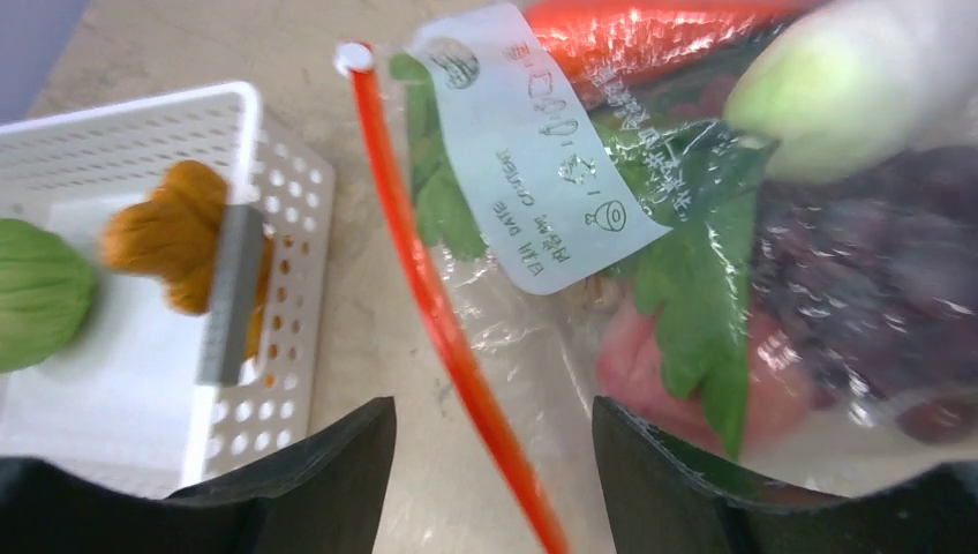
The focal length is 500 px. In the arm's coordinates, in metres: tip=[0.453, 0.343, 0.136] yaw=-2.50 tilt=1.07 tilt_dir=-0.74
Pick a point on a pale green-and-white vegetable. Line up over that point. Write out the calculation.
Pale green-and-white vegetable: at (867, 72)
Spot straight below the gripper: (559, 418)
Error right in the image: about 0.115 m
Error up in the image: about 0.092 m
Image right, in the arm's axes = (cos(yaw), sin(yaw)) = (cos(-2.50), sin(-2.50)) = (-0.801, -0.598)
Image up, in the arm's axes = (-sin(yaw), cos(yaw)) = (0.598, -0.801)
Move = error right * image right + error up * image up = 0.115 * (-0.801, -0.598) + 0.092 * (0.598, -0.801) = (-0.037, -0.142) m
New position = tip + move = (0.453, 0.343) + (-0.037, -0.142) = (0.416, 0.201) m
Distance to move = sqrt((-0.037)^2 + (-0.142)^2) = 0.147 m
Lined up before the move (within 0.02 m)? 0.147 >= 0.02, so no
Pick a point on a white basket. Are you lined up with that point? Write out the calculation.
White basket: at (110, 410)
Spot straight below the gripper: (559, 418)
Error right in the image: about -0.300 m
Error up in the image: about 0.009 m
Image right, in the arm's axes = (cos(yaw), sin(yaw)) = (cos(-2.50), sin(-2.50)) = (-0.801, -0.598)
Image up, in the arm's axes = (-sin(yaw), cos(yaw)) = (0.598, -0.801)
Move = error right * image right + error up * image up = -0.300 * (-0.801, -0.598) + 0.009 * (0.598, -0.801) = (0.246, 0.172) m
New position = tip + move = (0.453, 0.343) + (0.246, 0.172) = (0.699, 0.515) m
Distance to move = sqrt(0.246^2 + 0.172^2) = 0.300 m
Lined up (within 0.02 m)? 0.300 >= 0.02, so no
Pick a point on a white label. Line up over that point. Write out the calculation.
White label: at (562, 219)
Spot straight below the gripper: (559, 418)
Error right in the image: about 0.022 m
Error up in the image: about 0.061 m
Image right, in the arm's axes = (cos(yaw), sin(yaw)) = (cos(-2.50), sin(-2.50)) = (-0.801, -0.598)
Image up, in the arm's axes = (-sin(yaw), cos(yaw)) = (0.598, -0.801)
Move = error right * image right + error up * image up = 0.022 * (-0.801, -0.598) + 0.061 * (0.598, -0.801) = (0.019, -0.062) m
New position = tip + move = (0.453, 0.343) + (0.019, -0.062) = (0.472, 0.281) m
Distance to move = sqrt(0.019^2 + (-0.062)^2) = 0.065 m
Lined up before the move (within 0.02 m)? 0.065 >= 0.02, so no
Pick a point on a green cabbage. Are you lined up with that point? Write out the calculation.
Green cabbage: at (49, 277)
Spot straight below the gripper: (559, 418)
Error right in the image: about -0.303 m
Error up in the image: about 0.087 m
Image right, in the arm's axes = (cos(yaw), sin(yaw)) = (cos(-2.50), sin(-2.50)) = (-0.801, -0.598)
Image up, in the arm's axes = (-sin(yaw), cos(yaw)) = (0.598, -0.801)
Move = error right * image right + error up * image up = -0.303 * (-0.801, -0.598) + 0.087 * (0.598, -0.801) = (0.295, 0.112) m
New position = tip + move = (0.453, 0.343) + (0.295, 0.112) = (0.748, 0.455) m
Distance to move = sqrt(0.295^2 + 0.112^2) = 0.316 m
Lined up (within 0.02 m)? 0.316 >= 0.02, so no
